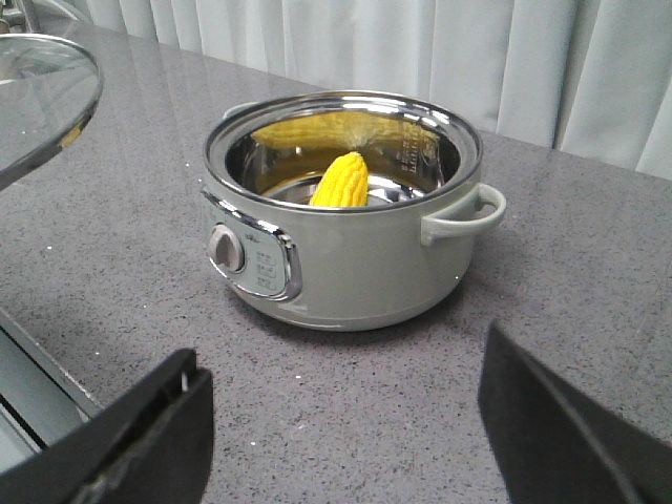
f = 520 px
Looking down the gripper's axis, the fingertips are behind the corn located at x=341, y=180 by 0.37 metres.
